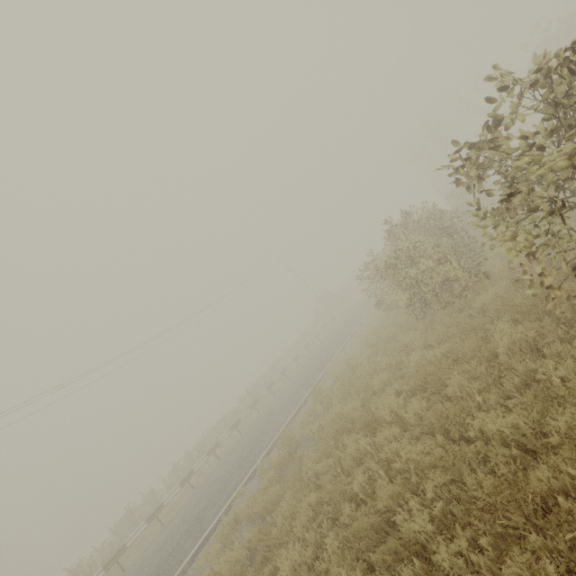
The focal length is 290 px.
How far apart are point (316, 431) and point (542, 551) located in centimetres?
681

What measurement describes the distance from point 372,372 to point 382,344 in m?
1.58

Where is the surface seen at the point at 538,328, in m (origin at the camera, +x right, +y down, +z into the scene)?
(4.27, 0.70, 4.90)

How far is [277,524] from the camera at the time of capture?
5984 mm

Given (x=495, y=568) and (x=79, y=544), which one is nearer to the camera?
(x=495, y=568)

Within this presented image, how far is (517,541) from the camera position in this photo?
3.02 m

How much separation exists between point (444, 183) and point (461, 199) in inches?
775

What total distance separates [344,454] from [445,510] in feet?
8.55

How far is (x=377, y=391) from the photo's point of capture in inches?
331

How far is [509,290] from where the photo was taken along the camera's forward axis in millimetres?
6762

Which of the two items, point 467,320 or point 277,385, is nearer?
point 467,320

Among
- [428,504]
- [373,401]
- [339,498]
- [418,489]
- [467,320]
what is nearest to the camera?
[428,504]

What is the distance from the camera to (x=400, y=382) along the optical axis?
739 centimetres

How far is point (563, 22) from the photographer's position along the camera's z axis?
883 inches

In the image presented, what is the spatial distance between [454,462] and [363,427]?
9.83ft

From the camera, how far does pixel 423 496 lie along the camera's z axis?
13.3ft

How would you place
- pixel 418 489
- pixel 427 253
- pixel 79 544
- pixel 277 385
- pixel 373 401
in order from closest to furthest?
pixel 418 489
pixel 373 401
pixel 427 253
pixel 277 385
pixel 79 544

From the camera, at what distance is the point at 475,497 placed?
3.53 meters

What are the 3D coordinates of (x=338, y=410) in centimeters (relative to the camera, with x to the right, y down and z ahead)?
(150, 364, 852)

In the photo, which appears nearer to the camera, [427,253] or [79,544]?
[427,253]

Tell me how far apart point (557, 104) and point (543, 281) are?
8.02ft
